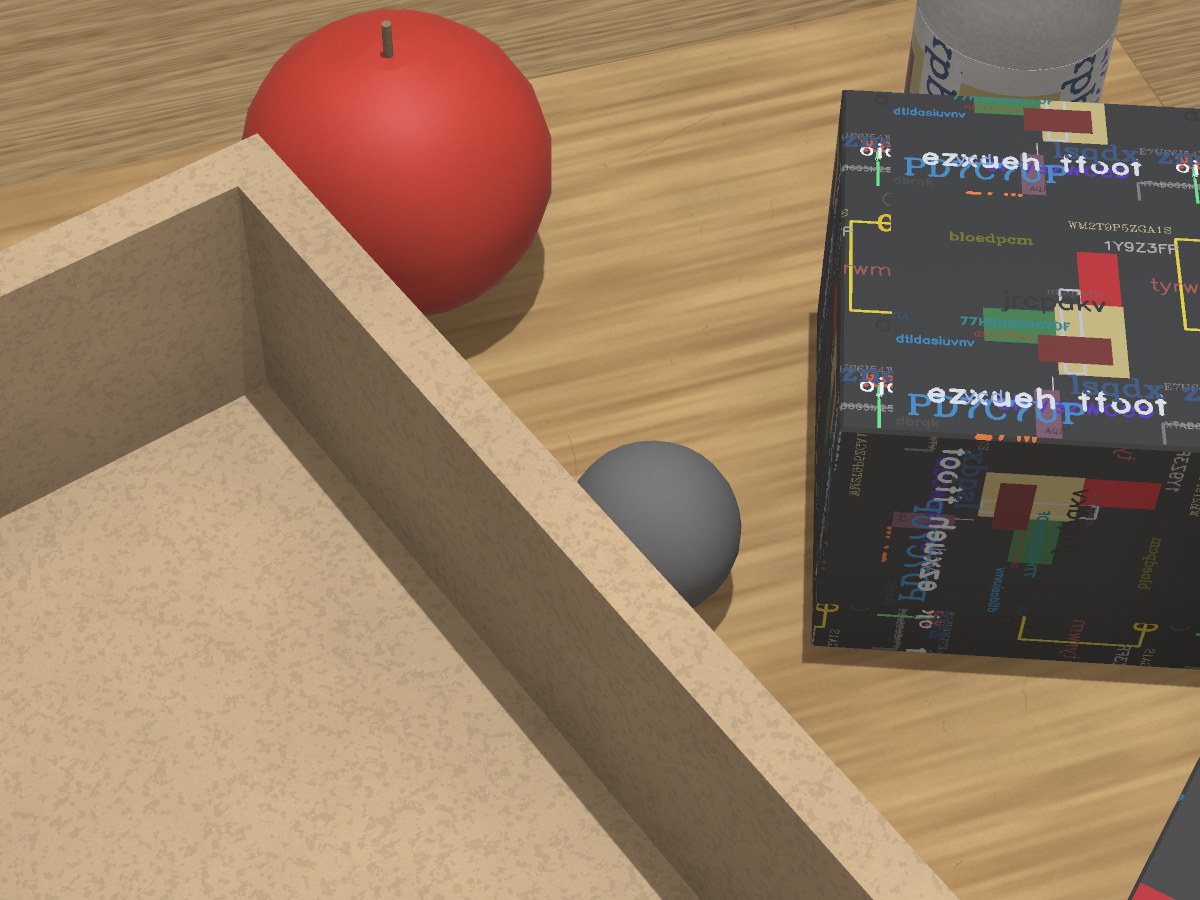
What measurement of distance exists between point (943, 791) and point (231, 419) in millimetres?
207

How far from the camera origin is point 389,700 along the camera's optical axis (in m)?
0.572

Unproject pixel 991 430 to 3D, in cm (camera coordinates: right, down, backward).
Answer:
(8.5, -0.4, -52.4)

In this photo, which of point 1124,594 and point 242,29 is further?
point 242,29

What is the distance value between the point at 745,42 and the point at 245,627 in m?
0.255

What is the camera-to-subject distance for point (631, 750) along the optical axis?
1.744ft

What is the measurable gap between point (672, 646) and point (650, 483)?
7.6cm

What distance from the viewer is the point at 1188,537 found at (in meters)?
0.544

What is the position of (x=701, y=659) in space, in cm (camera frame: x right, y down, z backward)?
(2.1, 4.3, -49.3)

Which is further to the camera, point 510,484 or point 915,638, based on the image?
point 915,638

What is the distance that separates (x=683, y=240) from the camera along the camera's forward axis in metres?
0.675

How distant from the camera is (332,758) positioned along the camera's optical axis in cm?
56.2

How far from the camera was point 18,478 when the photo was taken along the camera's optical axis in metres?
0.601

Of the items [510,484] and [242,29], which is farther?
[242,29]

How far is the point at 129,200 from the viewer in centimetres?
57.7

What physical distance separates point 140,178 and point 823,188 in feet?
0.640

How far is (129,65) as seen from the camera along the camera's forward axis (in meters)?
1.904
